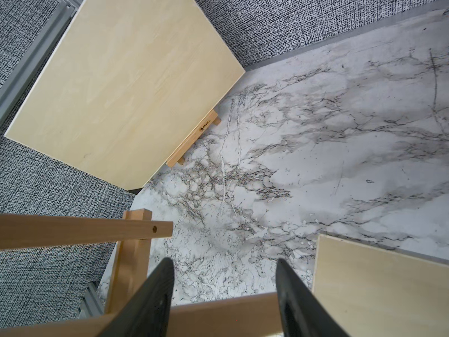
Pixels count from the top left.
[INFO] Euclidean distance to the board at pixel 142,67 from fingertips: 43 cm.
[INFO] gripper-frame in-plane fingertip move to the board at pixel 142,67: Left by 18 cm, up by 8 cm.
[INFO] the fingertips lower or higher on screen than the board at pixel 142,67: Lower.
